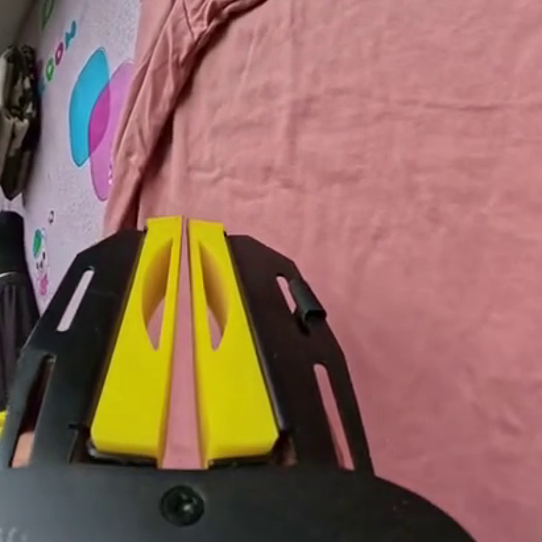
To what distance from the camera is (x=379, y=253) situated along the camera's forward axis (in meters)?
0.176

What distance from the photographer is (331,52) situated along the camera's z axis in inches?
7.11

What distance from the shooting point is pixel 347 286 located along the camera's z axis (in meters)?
0.189

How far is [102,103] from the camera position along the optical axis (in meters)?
0.366

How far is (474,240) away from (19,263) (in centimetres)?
71.8

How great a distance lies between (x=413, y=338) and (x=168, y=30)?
0.262m

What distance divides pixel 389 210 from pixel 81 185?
396 mm

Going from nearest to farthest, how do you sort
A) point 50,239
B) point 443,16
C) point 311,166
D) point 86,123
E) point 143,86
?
point 443,16, point 311,166, point 143,86, point 86,123, point 50,239

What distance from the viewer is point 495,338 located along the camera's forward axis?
14.3 centimetres

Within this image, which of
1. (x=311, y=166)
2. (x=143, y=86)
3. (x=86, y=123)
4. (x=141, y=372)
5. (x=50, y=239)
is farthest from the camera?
(x=50, y=239)

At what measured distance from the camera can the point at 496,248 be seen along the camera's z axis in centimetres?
14.1

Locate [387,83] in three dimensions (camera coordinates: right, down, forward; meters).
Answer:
(0.060, -0.087, 0.163)

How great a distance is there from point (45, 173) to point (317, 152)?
0.535m

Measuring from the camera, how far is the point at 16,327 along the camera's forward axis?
50.6 cm

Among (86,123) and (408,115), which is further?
(86,123)

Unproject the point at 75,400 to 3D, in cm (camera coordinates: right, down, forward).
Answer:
(-3.5, 2.6, 6.1)

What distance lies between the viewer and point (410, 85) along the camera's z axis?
156mm

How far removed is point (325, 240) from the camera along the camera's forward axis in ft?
0.643

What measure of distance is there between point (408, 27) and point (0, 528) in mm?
220

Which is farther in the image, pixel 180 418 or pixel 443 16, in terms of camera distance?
pixel 180 418

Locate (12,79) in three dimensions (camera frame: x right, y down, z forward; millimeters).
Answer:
(-503, -375, 540)

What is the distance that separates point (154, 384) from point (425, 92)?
162 mm

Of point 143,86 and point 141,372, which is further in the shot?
point 143,86
